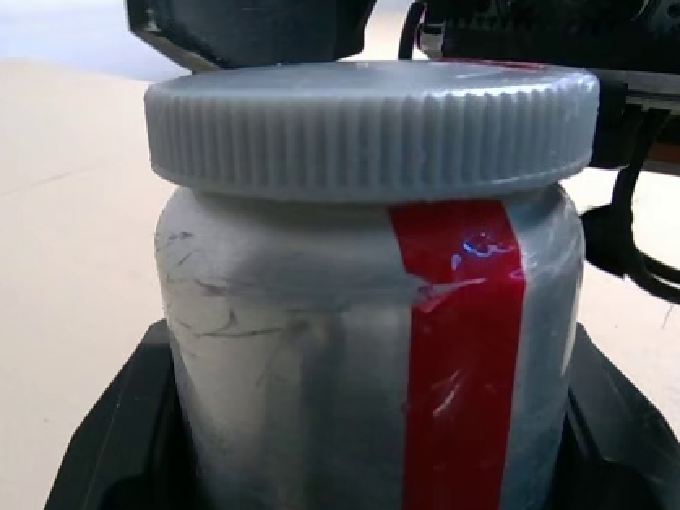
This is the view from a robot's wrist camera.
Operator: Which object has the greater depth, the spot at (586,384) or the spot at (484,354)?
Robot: That's the spot at (586,384).
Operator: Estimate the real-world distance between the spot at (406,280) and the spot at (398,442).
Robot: That's roughly 0.02 metres.
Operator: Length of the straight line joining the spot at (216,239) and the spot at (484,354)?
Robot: Looks like 0.03 metres.
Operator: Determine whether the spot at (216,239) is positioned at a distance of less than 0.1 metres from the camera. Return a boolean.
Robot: true
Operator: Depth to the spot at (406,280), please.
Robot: Roughly 0.07 metres.
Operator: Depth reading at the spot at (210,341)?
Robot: 0.08 metres from the camera.
